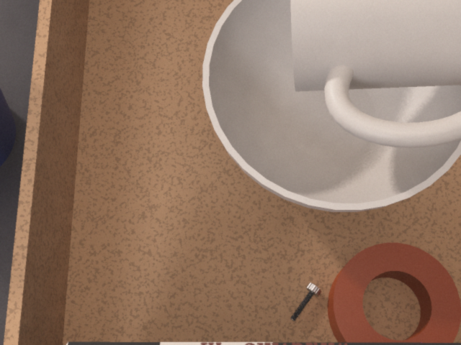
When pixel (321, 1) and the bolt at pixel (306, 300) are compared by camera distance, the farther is the bolt at pixel (306, 300).
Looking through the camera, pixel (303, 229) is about 34.3 cm away.
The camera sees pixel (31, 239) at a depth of 27.1 cm.
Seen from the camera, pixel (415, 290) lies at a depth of 32.9 cm.
